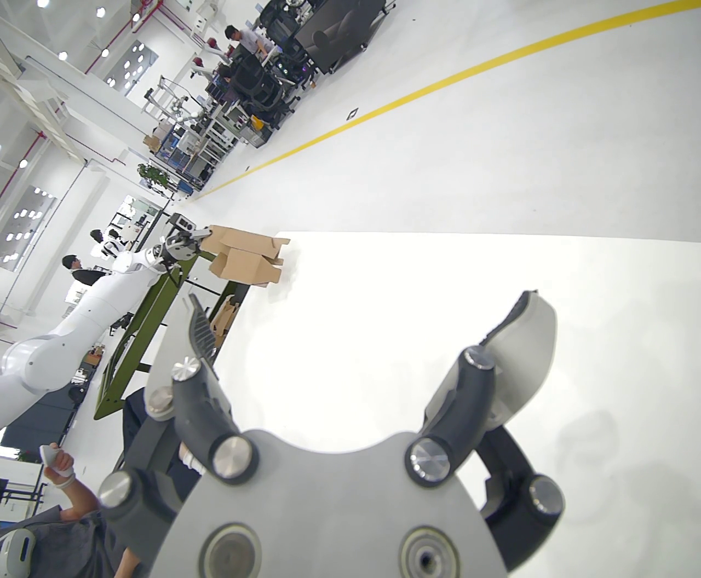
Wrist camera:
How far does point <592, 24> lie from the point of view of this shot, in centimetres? The camera is 107.5 centimetres from point <592, 24>.
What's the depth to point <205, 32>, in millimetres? Somewhere near 5319 millimetres.
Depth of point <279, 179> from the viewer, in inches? It's 114.0 inches away.
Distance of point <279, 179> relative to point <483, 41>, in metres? About 2.164 metres.
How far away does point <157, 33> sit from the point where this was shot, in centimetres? 525.7 centimetres from the camera.
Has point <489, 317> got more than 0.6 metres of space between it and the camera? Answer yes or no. No.
